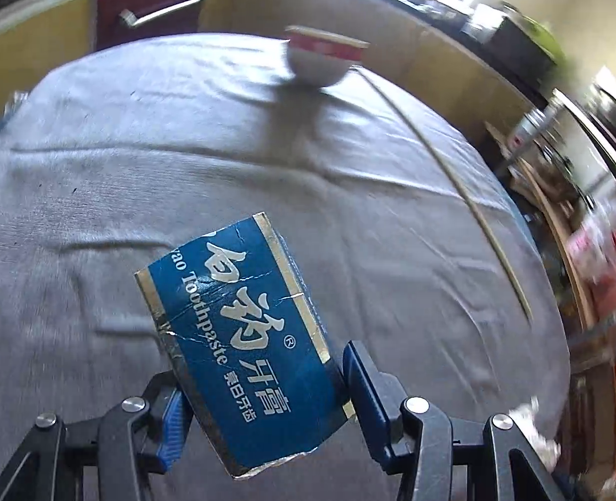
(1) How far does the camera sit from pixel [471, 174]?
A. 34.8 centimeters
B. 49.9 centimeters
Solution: B
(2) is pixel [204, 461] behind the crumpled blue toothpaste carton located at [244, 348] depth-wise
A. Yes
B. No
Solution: A
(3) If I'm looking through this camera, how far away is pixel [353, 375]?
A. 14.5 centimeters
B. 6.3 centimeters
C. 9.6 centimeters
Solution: C
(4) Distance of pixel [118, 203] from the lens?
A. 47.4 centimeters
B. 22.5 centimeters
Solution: B
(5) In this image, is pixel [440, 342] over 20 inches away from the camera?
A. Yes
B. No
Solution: B
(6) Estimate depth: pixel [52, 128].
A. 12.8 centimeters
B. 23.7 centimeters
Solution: B
